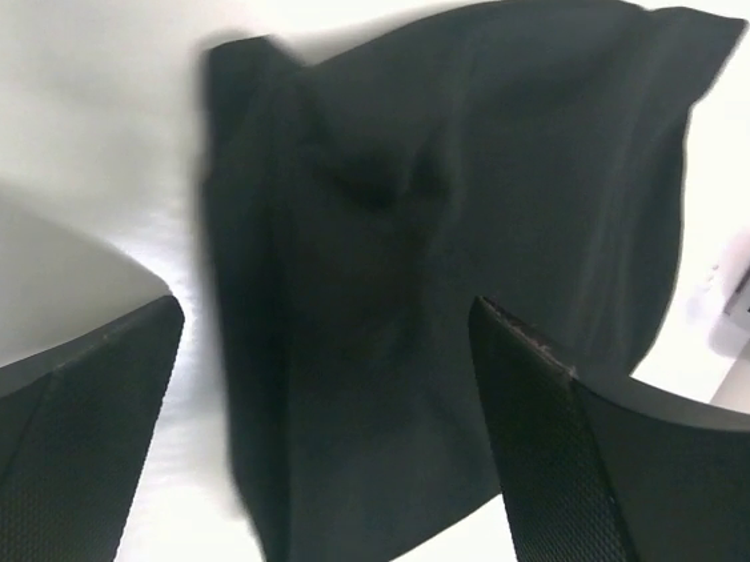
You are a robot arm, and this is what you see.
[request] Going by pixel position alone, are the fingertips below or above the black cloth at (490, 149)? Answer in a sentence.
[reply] In the photo, the fingertips are below the black cloth at (490, 149).
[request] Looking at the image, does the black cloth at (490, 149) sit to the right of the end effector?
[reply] yes
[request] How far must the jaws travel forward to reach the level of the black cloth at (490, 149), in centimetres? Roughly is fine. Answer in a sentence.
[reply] The black cloth at (490, 149) lies ahead of the gripper tips, along the gripper axis, by 6 cm.
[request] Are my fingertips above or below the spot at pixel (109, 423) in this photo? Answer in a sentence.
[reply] In the photo, the fingertips are above the spot at pixel (109, 423).
